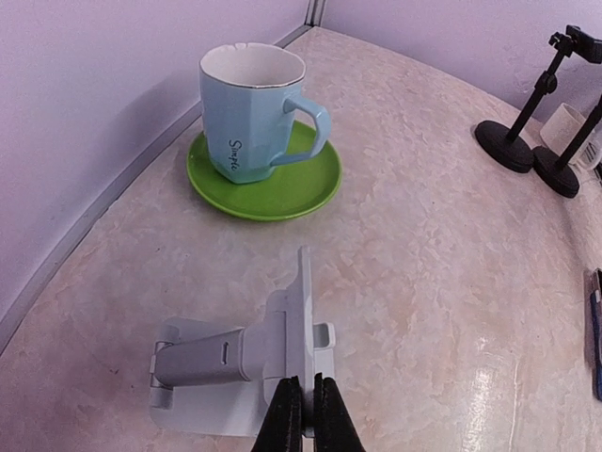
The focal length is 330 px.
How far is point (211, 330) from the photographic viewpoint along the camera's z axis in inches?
7.51

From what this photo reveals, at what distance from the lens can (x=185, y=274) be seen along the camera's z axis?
0.246 meters

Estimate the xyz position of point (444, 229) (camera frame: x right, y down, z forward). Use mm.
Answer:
(147, 3, 323)

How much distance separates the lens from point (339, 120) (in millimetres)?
410

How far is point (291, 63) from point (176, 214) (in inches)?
6.42

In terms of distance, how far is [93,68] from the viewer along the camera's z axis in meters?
0.214

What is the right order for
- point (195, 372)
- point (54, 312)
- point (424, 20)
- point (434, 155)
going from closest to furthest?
1. point (195, 372)
2. point (54, 312)
3. point (434, 155)
4. point (424, 20)

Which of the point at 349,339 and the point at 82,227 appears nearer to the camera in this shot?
the point at 349,339

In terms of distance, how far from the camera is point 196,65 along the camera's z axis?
360 mm

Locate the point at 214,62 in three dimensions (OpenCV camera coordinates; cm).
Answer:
(-7.2, -13.4, 24.4)

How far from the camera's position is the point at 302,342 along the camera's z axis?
0.306 ft

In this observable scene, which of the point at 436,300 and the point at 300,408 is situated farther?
the point at 436,300

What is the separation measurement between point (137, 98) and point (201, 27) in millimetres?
124

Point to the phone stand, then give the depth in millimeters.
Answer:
[235, 356], 123 millimeters

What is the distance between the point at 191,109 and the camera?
38.9cm

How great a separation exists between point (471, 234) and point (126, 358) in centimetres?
34.1

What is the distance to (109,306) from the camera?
0.711ft

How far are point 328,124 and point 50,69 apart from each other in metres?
0.214
